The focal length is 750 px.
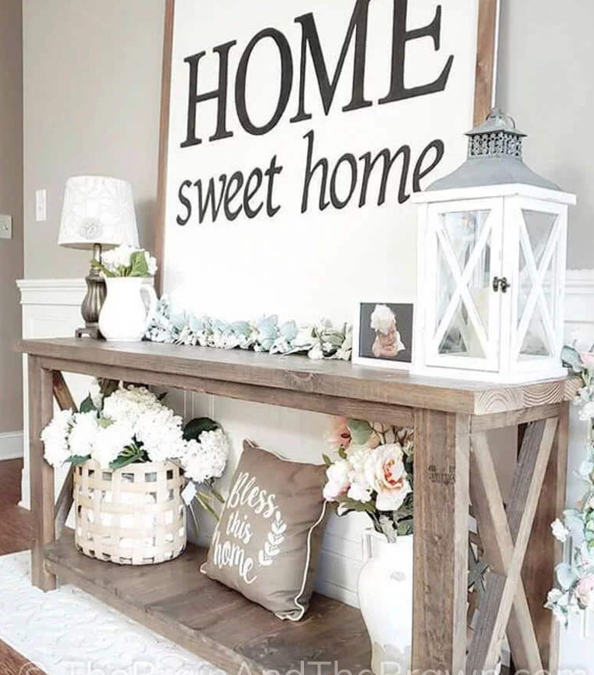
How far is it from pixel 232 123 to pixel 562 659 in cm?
145

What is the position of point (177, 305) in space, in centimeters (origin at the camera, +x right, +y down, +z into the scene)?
(-34, -9, 216)

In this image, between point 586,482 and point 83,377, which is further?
point 83,377

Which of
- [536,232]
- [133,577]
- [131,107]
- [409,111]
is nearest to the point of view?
[536,232]

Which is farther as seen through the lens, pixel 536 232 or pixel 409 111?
pixel 409 111

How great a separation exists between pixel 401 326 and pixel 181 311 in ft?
3.07

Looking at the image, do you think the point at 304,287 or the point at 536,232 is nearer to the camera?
the point at 536,232

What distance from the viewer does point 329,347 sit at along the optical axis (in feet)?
5.18

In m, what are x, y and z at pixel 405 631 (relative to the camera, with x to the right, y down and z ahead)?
(0.19, 0.53, 1.38)

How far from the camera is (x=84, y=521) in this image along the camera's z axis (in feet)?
6.76

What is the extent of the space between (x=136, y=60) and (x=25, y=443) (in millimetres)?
1697

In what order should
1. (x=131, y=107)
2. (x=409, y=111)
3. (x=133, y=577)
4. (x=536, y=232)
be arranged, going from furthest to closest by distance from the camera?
(x=131, y=107)
(x=133, y=577)
(x=409, y=111)
(x=536, y=232)

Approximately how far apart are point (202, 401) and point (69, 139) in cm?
114

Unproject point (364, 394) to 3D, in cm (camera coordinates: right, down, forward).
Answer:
(11, 9, 119)

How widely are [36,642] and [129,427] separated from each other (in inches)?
21.6

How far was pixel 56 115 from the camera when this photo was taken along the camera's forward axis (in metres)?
2.73

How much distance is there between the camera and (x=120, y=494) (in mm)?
1987

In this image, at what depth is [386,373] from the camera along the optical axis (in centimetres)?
127

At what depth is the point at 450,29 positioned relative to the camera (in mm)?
1455

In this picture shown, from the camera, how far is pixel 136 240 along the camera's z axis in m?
2.17

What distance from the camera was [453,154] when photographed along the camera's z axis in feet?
4.82

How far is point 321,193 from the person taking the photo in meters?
1.75

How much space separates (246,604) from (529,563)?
2.19ft
